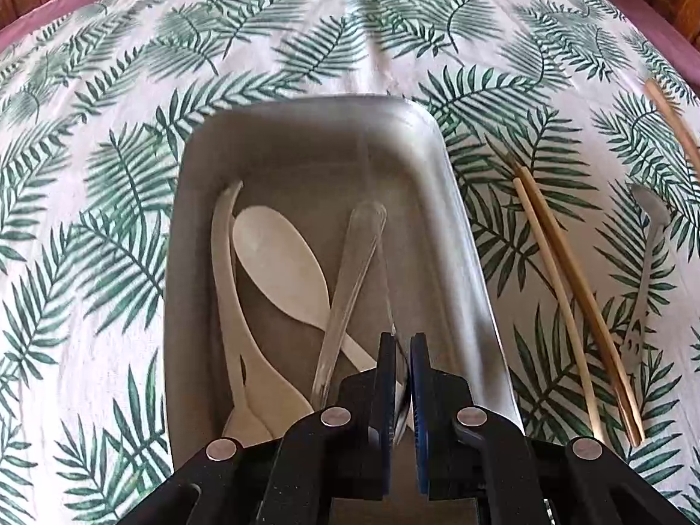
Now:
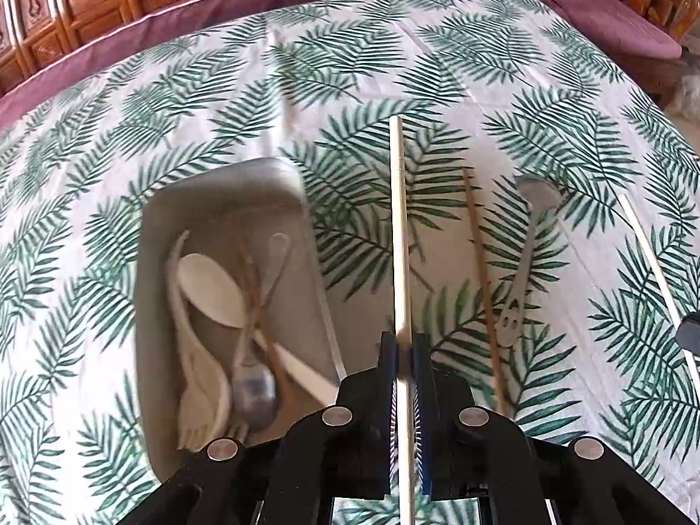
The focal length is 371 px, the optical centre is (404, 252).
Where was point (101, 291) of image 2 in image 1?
[100, 248]
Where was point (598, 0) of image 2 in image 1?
[651, 18]
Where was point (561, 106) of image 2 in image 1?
[654, 118]
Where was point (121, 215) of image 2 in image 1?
[140, 148]
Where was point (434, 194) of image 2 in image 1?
[555, 186]
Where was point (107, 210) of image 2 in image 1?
[121, 139]
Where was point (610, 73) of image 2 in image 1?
[686, 95]
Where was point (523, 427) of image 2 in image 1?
[636, 462]
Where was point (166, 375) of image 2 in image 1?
[205, 393]
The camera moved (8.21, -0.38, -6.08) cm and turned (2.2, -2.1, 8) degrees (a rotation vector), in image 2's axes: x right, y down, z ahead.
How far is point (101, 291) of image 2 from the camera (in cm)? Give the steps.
In image 1: (100, 248)
Lens distortion: too large to triangulate
Estimated depth ≈ 23.4 cm
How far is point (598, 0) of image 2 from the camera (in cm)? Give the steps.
In image 1: (651, 18)
Lens distortion: too large to triangulate
Estimated depth ≈ 86.5 cm
